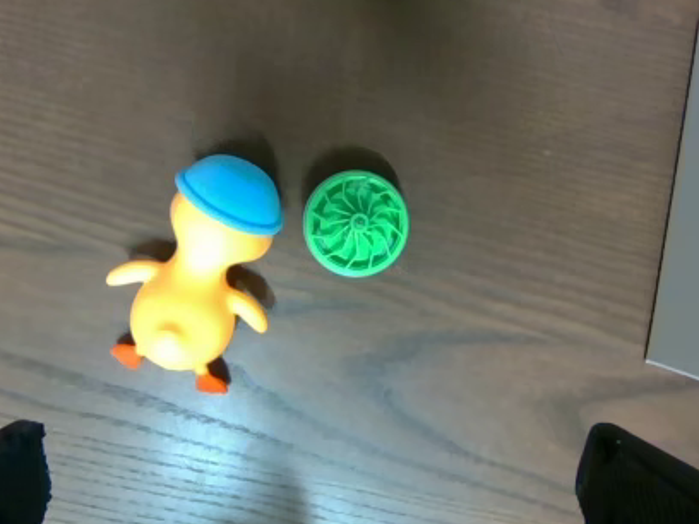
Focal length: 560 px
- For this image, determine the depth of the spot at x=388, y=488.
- around 30.5 cm
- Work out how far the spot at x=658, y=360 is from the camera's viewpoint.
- around 30.4 cm
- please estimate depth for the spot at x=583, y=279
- around 31.2 cm
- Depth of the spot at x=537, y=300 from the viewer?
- around 31.0 cm
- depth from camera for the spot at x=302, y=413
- around 29.8 cm
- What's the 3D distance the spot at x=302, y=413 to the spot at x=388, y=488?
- around 6.3 cm
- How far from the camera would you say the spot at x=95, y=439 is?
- around 28.6 cm
